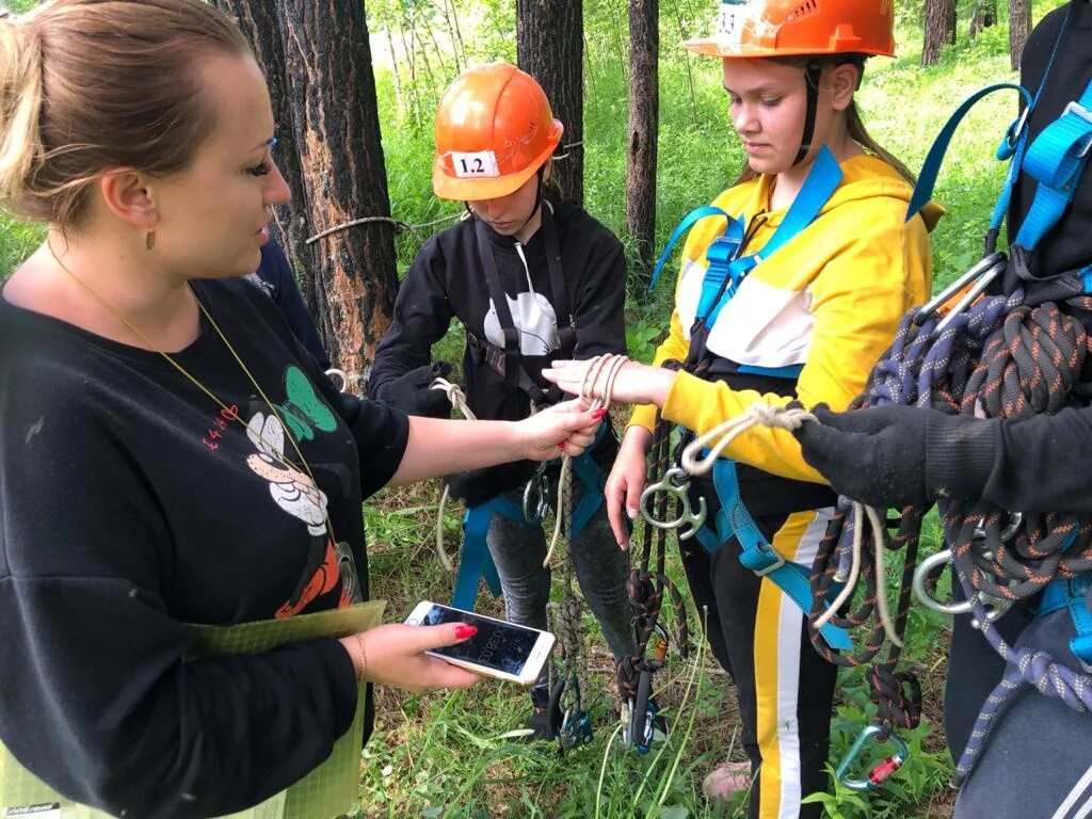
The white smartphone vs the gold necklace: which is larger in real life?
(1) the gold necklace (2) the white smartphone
(1)
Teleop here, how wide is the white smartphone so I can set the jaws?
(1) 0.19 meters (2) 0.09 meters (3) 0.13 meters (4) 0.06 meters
(4)
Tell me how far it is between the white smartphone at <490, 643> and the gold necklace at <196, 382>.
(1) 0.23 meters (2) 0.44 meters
(2)
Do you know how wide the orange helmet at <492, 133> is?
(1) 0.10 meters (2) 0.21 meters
(2)
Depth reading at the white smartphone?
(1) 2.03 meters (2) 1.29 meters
(2)
